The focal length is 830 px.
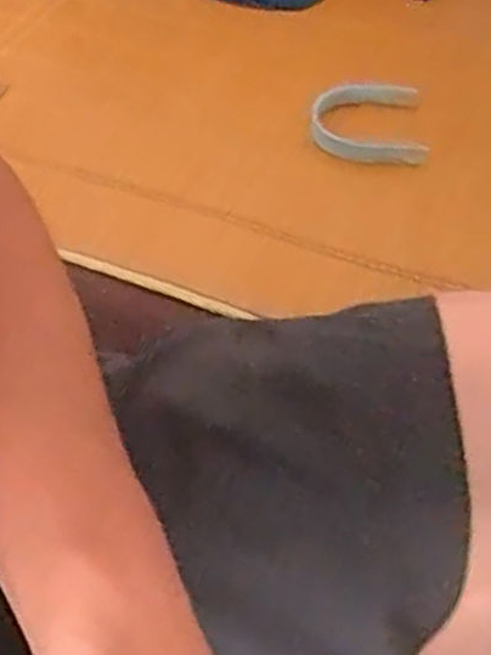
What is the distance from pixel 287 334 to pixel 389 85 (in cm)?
39.3

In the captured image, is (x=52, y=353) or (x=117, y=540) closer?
(x=117, y=540)

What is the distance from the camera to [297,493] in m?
0.401

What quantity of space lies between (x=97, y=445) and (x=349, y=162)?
449 millimetres

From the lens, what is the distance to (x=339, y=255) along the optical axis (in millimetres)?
607

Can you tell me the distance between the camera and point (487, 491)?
0.376 meters

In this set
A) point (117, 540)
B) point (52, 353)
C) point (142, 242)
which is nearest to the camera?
point (117, 540)

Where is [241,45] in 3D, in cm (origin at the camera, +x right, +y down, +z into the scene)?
(-0.5, -28.0, 79.9)

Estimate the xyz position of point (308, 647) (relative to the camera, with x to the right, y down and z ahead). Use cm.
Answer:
(3.0, 15.3, 41.5)

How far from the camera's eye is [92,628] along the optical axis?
243 millimetres

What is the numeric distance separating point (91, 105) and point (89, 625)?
57.6cm

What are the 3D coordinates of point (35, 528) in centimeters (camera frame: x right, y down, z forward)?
(-6.8, 6.4, 27.3)

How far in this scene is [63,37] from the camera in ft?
2.705

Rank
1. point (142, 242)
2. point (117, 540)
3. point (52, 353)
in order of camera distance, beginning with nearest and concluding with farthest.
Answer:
point (117, 540), point (52, 353), point (142, 242)

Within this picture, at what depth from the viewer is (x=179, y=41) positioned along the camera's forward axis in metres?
0.805

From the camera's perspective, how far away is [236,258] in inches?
25.17

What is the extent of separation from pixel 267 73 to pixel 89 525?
587 mm

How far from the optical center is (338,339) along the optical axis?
405 millimetres

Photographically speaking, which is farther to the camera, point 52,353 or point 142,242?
point 142,242

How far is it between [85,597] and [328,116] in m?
0.535

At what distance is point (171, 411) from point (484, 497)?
0.150 meters

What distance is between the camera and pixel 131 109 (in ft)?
2.393

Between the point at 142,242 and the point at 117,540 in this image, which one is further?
the point at 142,242
